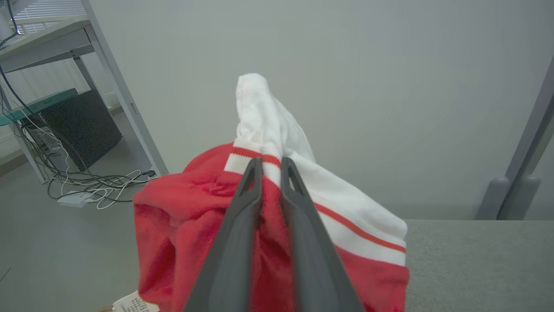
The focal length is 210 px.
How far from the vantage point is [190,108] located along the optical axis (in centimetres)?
58.0

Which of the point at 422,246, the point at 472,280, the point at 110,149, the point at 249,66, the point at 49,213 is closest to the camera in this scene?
the point at 472,280

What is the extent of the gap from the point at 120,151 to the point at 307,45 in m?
1.709

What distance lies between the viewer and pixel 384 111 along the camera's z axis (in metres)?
0.464

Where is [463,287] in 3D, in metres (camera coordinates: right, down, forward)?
(0.194, 0.142, 0.209)

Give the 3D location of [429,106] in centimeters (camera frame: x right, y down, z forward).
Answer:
(32.0, -9.4, 43.6)

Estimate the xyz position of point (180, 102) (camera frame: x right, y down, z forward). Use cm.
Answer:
(-26.6, -13.3, 57.9)

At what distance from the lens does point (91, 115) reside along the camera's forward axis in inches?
56.71

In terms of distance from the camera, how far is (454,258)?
0.790 ft

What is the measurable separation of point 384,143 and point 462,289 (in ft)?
1.115

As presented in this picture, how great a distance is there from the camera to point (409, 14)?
1.196 feet

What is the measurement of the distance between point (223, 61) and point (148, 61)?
21.5cm

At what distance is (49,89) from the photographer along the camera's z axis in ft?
6.594

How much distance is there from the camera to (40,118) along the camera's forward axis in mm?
1194

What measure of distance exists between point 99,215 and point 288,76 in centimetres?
117.1

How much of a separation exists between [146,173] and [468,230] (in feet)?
4.470

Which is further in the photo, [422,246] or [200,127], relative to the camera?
[200,127]

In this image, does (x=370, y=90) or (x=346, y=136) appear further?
(x=346, y=136)

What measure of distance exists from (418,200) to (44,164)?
7.159 feet

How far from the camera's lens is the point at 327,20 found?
0.400 meters

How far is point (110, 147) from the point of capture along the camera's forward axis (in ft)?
5.251

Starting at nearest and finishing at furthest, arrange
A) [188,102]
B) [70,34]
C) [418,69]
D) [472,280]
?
[472,280], [418,69], [188,102], [70,34]

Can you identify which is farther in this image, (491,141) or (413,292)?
(491,141)
